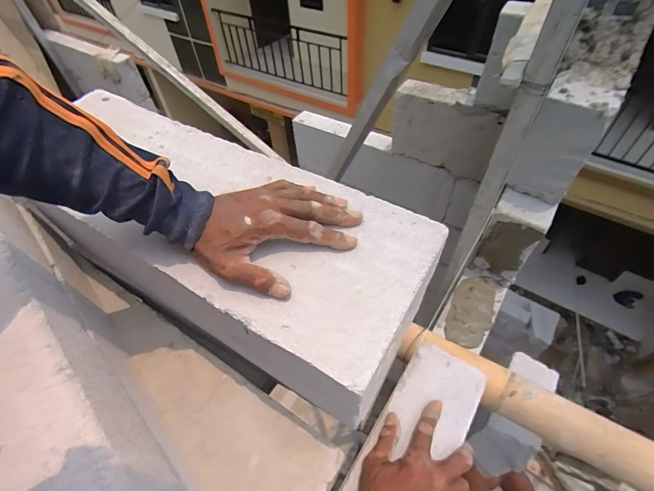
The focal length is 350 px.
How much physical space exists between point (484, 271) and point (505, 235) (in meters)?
0.145

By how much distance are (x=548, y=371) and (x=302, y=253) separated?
73.8cm

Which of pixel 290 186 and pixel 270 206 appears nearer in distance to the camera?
pixel 270 206

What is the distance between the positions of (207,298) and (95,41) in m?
2.142

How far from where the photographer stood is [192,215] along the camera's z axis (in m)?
0.334

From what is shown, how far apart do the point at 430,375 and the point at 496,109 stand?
66.5 centimetres

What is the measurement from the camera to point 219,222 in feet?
1.104

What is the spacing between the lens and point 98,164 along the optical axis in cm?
28.5

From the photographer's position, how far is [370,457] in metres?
0.403

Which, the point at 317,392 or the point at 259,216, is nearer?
the point at 259,216

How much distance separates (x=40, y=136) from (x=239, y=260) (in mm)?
175

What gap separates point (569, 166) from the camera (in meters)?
0.610

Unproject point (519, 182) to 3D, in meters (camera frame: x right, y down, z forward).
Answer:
(0.380, -0.125, 0.691)

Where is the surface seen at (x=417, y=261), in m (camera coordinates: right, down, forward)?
(0.090, 0.015, 0.349)

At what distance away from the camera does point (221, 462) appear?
0.428 meters

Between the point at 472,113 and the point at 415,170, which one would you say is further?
the point at 415,170

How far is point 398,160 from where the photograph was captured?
1145 millimetres

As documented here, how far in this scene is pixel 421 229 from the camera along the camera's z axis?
1.226 ft

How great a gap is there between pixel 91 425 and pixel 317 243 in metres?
0.238

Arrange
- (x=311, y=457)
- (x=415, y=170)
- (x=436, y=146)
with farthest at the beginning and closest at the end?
(x=415, y=170) → (x=436, y=146) → (x=311, y=457)

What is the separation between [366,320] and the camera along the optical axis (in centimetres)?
31.4

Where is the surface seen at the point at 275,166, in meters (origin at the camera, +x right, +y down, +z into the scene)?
(-0.065, -0.098, 0.438)

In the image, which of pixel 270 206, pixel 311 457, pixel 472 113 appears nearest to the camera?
pixel 270 206
